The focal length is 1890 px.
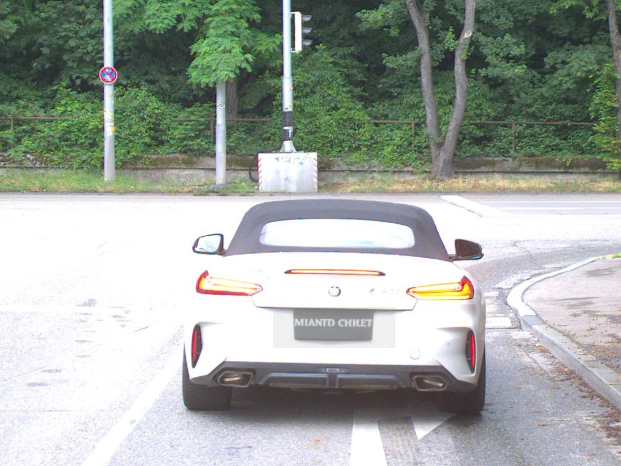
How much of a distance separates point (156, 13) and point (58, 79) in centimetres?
528

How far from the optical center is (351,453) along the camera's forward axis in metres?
10.2

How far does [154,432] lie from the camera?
1081 centimetres

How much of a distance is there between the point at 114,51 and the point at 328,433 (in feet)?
127

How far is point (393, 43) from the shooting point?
5092cm

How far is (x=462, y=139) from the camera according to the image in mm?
46610

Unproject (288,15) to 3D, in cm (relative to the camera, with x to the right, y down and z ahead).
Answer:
(-57, -573, 5034)

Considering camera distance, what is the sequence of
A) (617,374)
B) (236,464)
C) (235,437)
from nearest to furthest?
(236,464) → (235,437) → (617,374)

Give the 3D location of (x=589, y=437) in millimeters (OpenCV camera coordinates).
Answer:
(1569, 1143, 10628)

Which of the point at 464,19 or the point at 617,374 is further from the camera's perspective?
the point at 464,19

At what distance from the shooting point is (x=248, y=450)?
1023cm

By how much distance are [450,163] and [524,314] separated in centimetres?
2794

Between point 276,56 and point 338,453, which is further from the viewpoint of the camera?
point 276,56

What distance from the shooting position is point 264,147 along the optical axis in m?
47.5

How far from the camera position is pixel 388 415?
1172 centimetres

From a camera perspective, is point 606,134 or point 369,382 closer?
point 369,382

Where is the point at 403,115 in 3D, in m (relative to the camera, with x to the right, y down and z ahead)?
(2.39, -3.01, 48.68)

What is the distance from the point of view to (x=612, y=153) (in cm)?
4747

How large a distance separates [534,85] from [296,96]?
19.7ft

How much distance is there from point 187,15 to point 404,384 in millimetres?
36307

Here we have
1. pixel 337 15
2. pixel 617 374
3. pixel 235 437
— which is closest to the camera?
pixel 235 437

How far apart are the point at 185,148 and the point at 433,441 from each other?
37268 millimetres

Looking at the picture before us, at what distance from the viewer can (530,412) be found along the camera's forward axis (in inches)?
472
